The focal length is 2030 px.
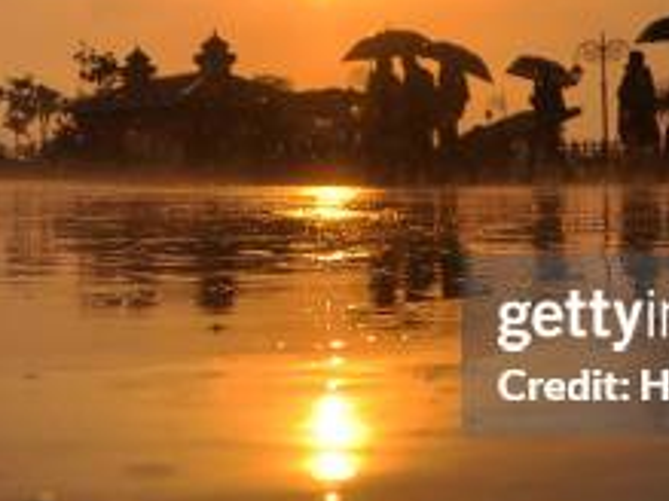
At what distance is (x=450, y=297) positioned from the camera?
7920 millimetres

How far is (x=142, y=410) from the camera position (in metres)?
4.59

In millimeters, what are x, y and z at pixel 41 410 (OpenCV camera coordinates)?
(-663, 362, 4589)

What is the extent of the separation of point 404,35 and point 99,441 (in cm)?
3261

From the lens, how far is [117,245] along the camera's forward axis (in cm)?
1275

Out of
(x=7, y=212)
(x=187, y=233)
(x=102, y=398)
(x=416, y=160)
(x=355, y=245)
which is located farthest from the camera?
(x=416, y=160)

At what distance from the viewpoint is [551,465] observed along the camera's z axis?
3.72m

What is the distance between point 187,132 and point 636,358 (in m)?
68.0

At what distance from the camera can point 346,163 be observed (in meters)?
62.3

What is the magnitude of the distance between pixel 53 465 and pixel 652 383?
1813 mm

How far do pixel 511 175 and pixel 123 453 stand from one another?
4416cm

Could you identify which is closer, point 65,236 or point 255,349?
point 255,349

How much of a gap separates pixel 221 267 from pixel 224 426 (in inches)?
229

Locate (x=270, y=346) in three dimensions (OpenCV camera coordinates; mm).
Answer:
(-190, 284, 6003)

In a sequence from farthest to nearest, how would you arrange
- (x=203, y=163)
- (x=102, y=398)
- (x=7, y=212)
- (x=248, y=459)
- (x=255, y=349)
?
1. (x=203, y=163)
2. (x=7, y=212)
3. (x=255, y=349)
4. (x=102, y=398)
5. (x=248, y=459)

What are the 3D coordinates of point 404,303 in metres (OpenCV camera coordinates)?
(0.26, 0.20, 7.63)

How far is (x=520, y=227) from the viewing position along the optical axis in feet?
48.6

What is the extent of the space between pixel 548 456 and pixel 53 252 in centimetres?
847

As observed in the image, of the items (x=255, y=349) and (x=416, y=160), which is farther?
(x=416, y=160)

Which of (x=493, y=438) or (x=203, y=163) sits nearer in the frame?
(x=493, y=438)

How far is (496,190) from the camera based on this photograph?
3133cm

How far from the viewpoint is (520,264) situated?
397 inches

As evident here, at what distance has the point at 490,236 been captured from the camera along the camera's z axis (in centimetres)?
1318
